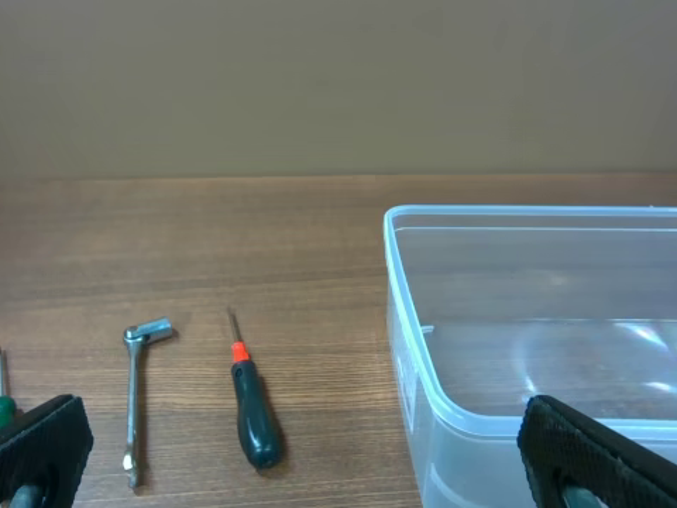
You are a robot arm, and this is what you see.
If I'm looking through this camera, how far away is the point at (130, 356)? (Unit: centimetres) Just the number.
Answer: 32.8
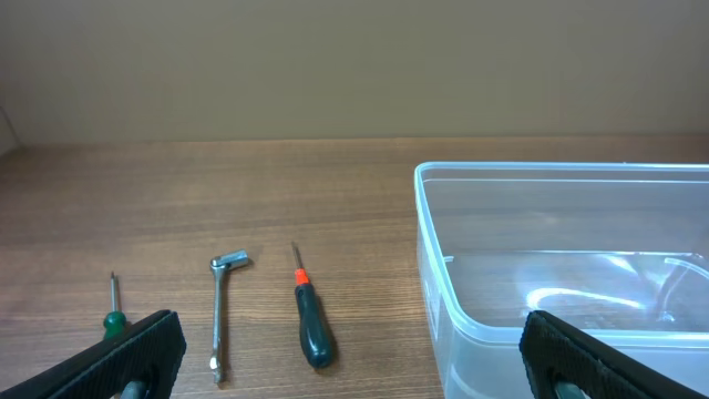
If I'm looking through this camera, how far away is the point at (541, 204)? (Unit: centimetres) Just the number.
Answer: 33.4
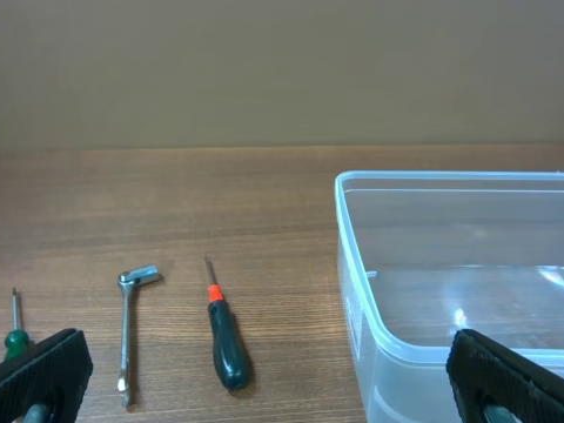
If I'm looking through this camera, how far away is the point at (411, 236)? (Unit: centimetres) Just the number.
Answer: 34.7
